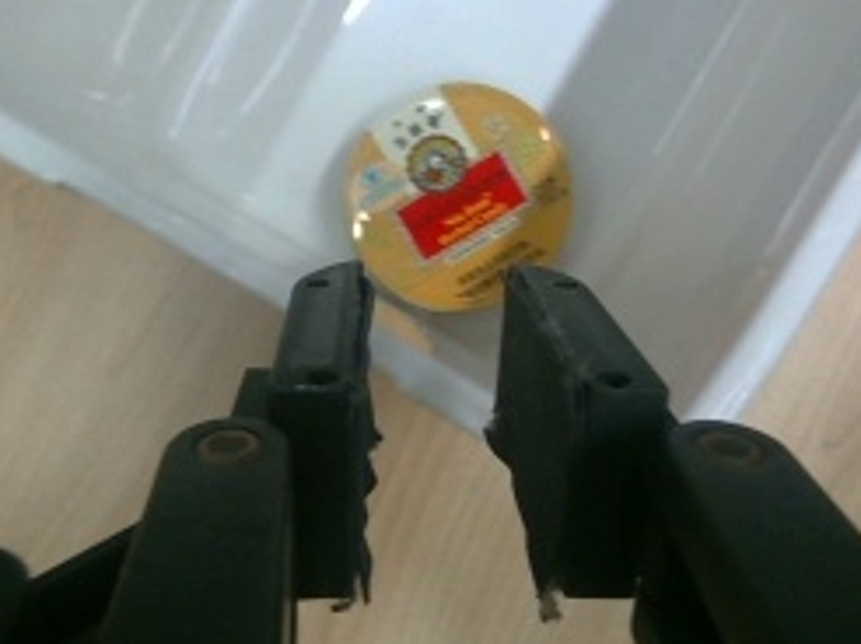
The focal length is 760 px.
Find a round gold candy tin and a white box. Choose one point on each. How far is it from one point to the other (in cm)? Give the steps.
Round gold candy tin: pixel (460, 176), depth ≈ 22.5 cm
White box: pixel (166, 33), depth ≈ 25.2 cm
Difference across the image ≈ 10.8 cm
Depth difference = 25.2 − 22.5 = 2.7 cm
Straight-line distance = √(difference across the image² + depth difference²) = √(10.8² + 2.7²) = 11.1 cm
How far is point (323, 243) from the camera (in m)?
0.26
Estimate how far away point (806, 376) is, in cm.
24.9
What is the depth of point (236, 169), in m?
0.26
